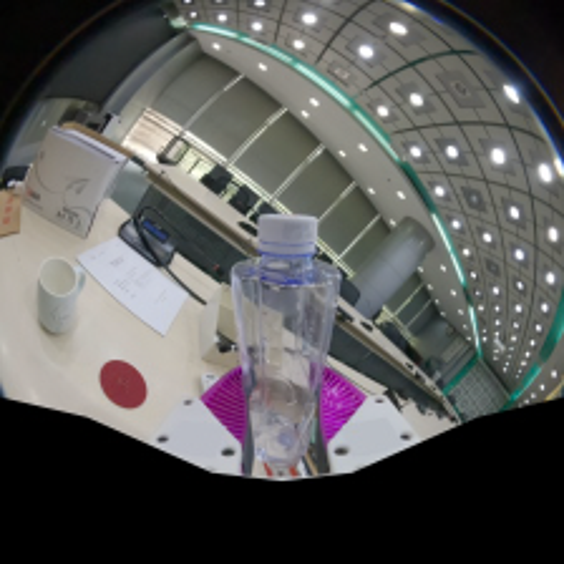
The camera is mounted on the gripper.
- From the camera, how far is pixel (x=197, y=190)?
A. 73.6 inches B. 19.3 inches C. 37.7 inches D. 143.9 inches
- A
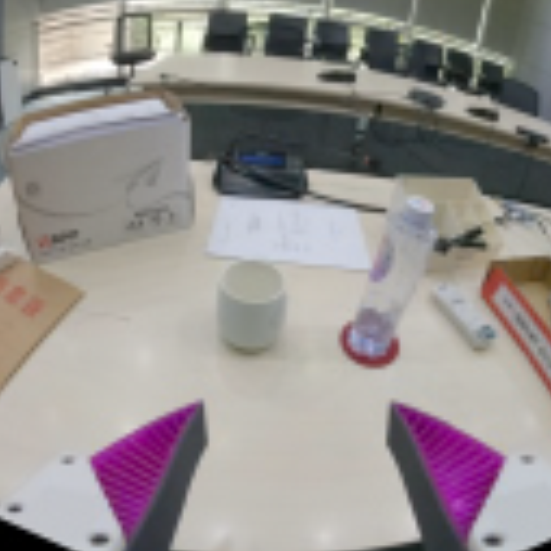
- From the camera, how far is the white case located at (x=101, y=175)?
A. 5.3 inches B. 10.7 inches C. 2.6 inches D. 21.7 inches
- D
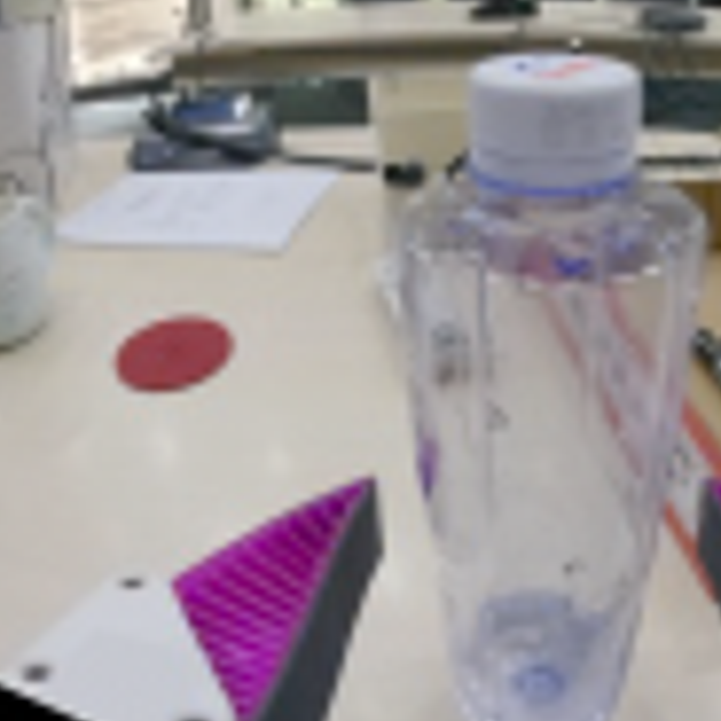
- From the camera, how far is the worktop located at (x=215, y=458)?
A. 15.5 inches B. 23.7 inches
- A
